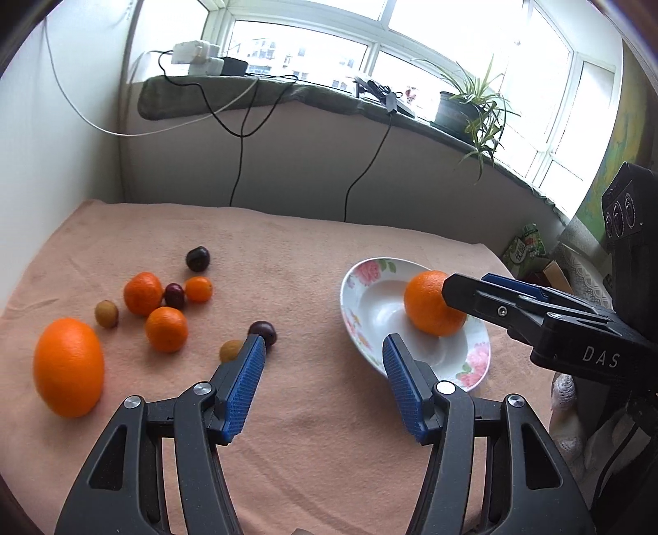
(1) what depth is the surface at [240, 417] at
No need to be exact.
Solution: about 77 millimetres
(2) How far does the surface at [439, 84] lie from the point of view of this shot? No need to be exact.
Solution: about 979 millimetres
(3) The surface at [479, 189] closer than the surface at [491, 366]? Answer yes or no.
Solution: no
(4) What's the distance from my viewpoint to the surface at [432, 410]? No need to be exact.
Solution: about 69 millimetres
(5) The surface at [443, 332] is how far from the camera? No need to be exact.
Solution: about 233 millimetres
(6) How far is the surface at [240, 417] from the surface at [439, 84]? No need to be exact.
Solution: about 1557 millimetres
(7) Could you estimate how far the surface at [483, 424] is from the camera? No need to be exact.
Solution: about 60 millimetres
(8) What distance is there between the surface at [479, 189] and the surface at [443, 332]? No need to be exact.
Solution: about 540 millimetres
